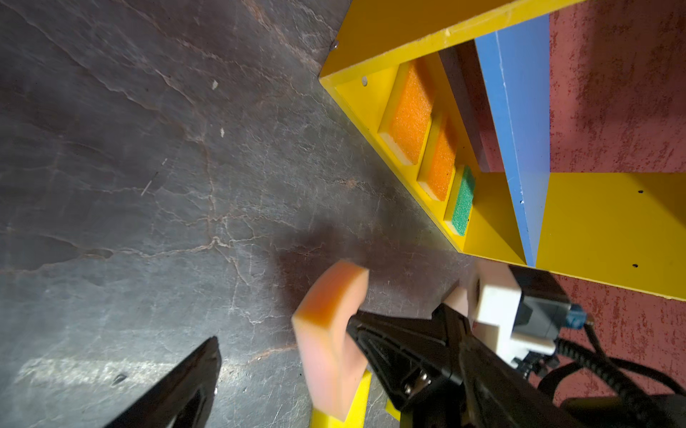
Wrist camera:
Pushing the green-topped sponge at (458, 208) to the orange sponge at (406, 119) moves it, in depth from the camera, closer
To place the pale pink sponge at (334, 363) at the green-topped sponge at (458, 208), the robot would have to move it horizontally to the right in the image.
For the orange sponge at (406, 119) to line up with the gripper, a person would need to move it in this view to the left.
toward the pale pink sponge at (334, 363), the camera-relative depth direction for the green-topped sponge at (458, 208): closer
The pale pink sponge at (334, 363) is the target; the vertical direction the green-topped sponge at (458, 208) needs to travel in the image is down.
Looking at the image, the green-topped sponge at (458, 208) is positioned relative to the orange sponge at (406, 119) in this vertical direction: down.
